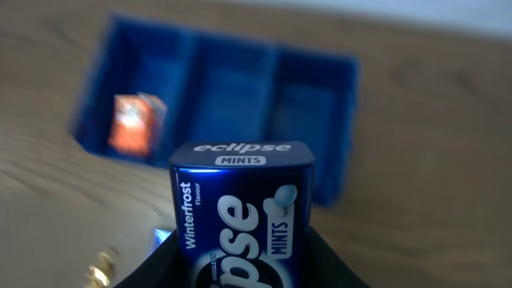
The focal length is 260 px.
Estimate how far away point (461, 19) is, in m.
0.371
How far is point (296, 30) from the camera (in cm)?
39.0
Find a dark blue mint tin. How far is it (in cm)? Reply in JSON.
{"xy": [239, 216], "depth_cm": 6.2}
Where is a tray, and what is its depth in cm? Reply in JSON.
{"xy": [321, 120], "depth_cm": 35.3}
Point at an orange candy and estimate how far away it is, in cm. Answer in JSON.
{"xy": [134, 124], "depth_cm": 31.1}
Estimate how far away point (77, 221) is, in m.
0.335
